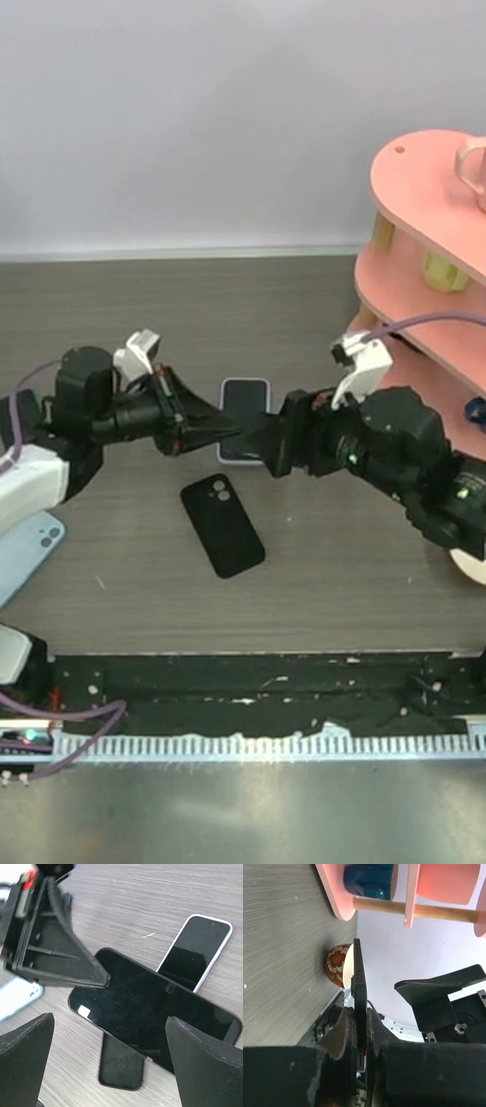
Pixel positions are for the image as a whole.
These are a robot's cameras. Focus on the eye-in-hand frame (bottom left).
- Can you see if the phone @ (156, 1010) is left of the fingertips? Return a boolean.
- False
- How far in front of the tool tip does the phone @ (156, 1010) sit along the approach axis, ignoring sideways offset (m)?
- About 0.028 m along the axis.
